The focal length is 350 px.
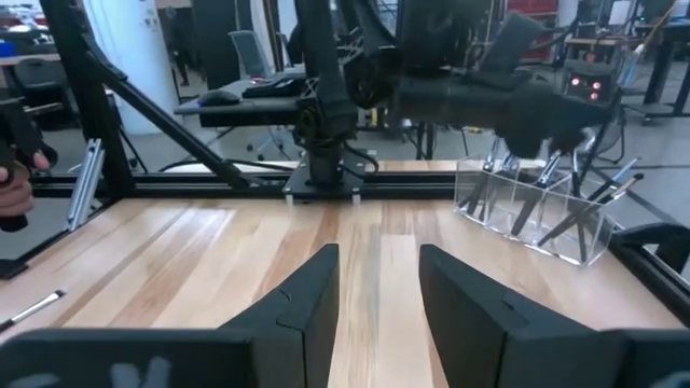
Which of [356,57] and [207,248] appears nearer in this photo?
[356,57]

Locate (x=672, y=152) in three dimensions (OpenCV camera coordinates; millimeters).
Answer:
(2769, -366, 2941)

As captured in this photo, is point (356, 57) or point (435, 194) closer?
point (356, 57)

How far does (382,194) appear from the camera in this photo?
1.824ft

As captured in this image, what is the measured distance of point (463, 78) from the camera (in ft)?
1.15

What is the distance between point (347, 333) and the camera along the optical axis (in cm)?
31.7

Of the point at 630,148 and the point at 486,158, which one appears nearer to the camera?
the point at 486,158

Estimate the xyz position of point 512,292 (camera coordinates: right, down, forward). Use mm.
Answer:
(35, 20, 73)

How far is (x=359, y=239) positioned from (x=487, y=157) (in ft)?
0.67

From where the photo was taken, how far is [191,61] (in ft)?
14.25

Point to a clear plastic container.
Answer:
(535,210)

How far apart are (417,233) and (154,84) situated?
4111 mm

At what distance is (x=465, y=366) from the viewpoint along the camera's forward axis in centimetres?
7.4

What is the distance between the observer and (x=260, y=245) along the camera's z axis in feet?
1.49

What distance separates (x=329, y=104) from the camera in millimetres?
486

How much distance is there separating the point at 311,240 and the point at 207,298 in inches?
5.65

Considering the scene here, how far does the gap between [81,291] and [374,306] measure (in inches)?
12.74

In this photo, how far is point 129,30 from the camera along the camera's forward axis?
3.49 meters
